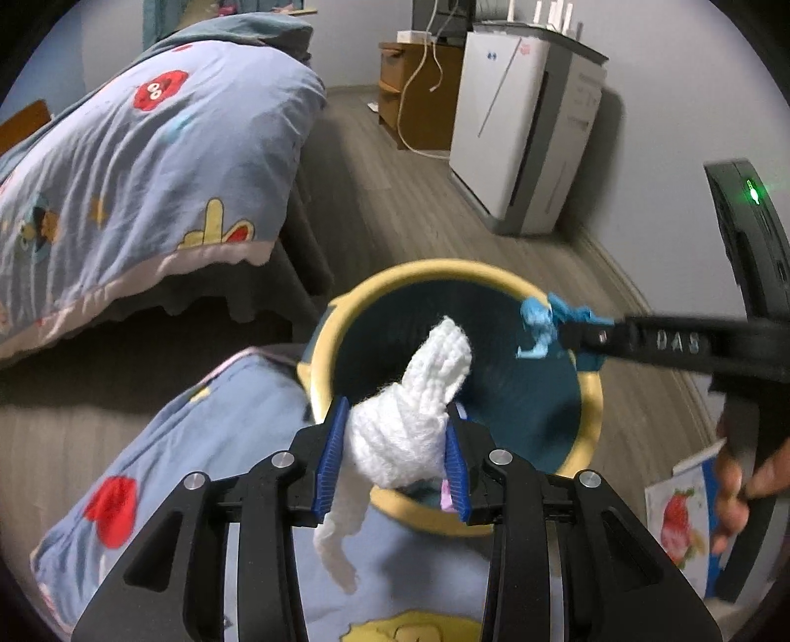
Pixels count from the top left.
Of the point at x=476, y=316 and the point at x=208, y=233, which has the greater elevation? The point at x=208, y=233.
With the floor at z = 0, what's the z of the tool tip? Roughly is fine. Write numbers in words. Thirty-five centimetres.
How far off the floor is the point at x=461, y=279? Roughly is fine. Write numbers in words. Twenty-five centimetres.
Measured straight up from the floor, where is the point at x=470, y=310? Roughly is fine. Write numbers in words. Twenty-one centimetres.
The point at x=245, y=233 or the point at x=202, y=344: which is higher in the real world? The point at x=245, y=233.
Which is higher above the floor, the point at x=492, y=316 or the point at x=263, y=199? The point at x=263, y=199.
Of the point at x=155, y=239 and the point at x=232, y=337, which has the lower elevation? The point at x=232, y=337.
